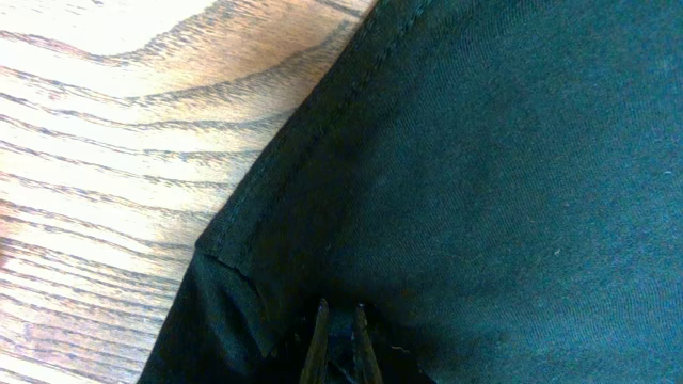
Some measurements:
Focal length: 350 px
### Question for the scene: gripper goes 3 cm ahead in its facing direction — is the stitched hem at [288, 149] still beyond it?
nope

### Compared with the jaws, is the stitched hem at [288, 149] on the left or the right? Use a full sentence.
The lateral correction needed for the stitched hem at [288, 149] is to the left.

